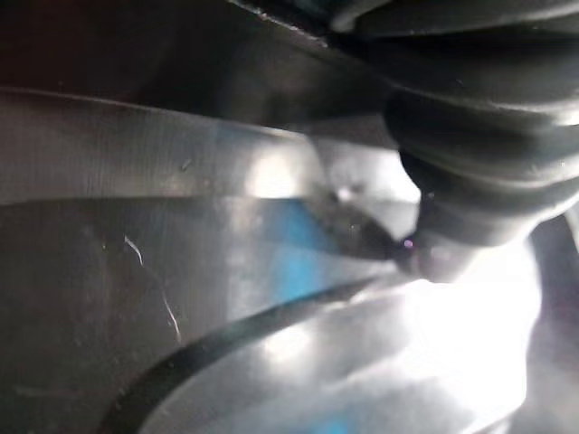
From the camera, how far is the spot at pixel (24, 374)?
8.5 cm
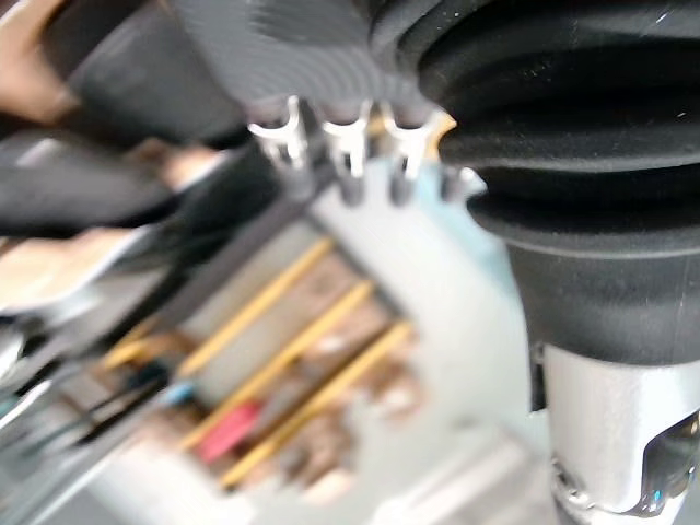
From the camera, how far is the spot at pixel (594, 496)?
9.2 cm
